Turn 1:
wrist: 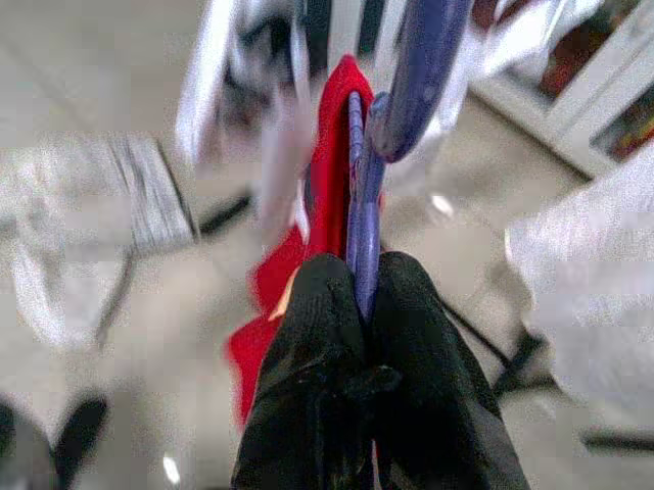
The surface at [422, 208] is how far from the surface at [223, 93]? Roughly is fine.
about 75 centimetres
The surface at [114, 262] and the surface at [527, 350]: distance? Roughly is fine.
about 87 centimetres
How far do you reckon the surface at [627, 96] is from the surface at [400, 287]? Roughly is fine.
about 113 centimetres
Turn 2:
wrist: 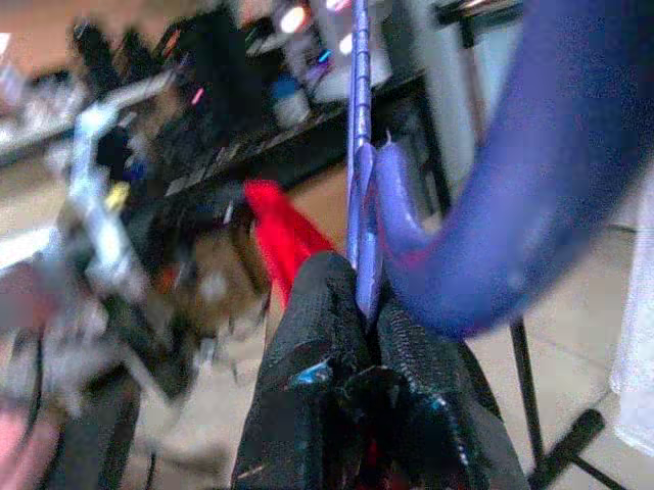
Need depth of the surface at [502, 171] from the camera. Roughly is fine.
about 6 centimetres
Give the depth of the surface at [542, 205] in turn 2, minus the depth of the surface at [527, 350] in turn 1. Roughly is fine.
-80 centimetres
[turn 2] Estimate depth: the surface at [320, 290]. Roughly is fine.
about 7 centimetres
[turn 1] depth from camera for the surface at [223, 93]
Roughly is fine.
about 32 centimetres
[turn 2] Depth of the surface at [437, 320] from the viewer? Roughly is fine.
about 7 centimetres
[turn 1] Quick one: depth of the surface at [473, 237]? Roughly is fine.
about 99 centimetres
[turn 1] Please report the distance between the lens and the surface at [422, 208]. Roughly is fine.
about 101 centimetres
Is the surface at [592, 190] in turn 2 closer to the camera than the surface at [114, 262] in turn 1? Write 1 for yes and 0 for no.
1
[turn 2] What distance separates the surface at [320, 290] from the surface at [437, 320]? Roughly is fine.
about 2 centimetres
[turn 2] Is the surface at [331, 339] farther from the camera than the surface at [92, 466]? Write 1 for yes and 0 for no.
0
